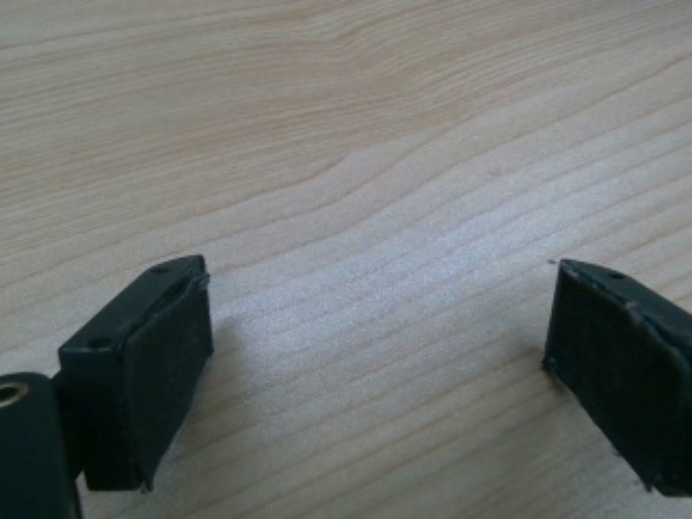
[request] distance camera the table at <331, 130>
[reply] Approximately 142 millimeters.
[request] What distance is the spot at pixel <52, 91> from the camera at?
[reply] Approximately 145 millimeters.
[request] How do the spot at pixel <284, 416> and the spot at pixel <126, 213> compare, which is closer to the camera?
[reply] The spot at pixel <284, 416>.
